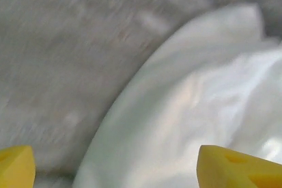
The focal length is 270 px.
(1) Relative to where the hand is now, is the white shirt @ (211,94) left or right?
Solution: right
(2) How far must you still advance to be level with the white shirt @ (211,94)? (in centimeters)
Solution: 10.4 centimeters
